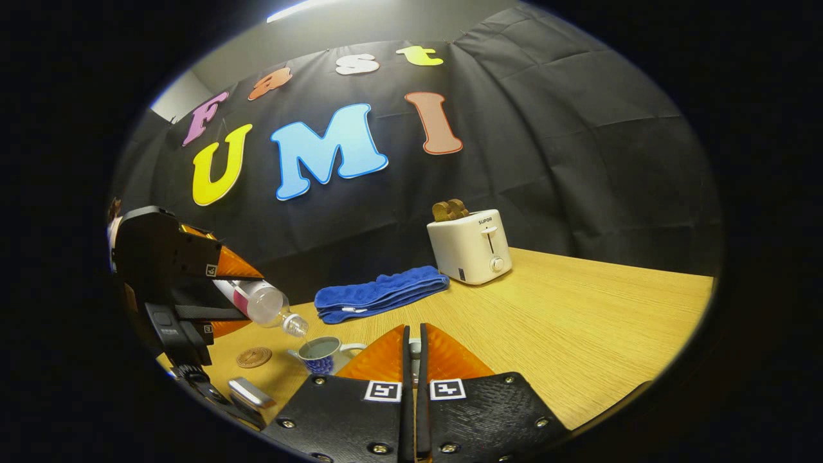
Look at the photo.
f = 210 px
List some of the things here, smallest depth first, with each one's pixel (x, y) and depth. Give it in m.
1. blue and white cup: [324, 355], 0.182 m
2. white toaster: [473, 249], 0.407 m
3. blue towel: [334, 305], 0.430 m
4. blue letter M: [347, 131], 0.589 m

